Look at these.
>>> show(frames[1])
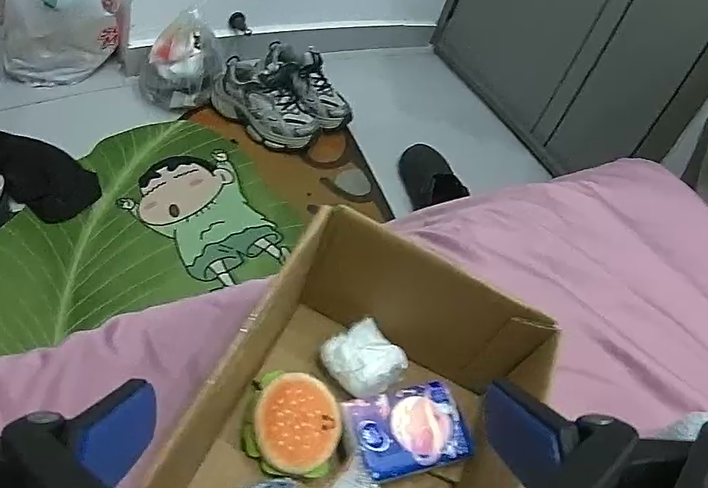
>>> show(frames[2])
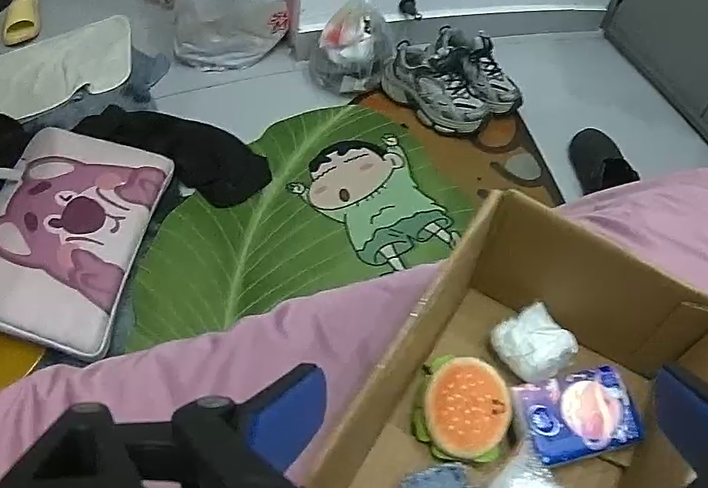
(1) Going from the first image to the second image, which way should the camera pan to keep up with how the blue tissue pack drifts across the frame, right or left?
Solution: right
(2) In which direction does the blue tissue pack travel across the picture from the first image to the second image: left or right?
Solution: right
